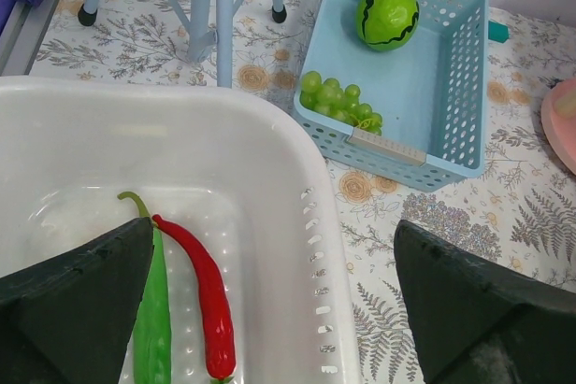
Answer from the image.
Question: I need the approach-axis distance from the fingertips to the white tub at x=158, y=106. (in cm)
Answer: 15.8 cm

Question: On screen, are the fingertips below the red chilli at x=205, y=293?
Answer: No

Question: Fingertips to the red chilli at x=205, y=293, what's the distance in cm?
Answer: 23.5 cm

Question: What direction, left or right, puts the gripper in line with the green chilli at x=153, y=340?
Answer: Left

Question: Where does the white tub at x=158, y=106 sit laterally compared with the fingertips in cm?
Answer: Left 8.8 cm

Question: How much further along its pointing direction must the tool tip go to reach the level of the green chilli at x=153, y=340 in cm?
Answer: 2.7 cm

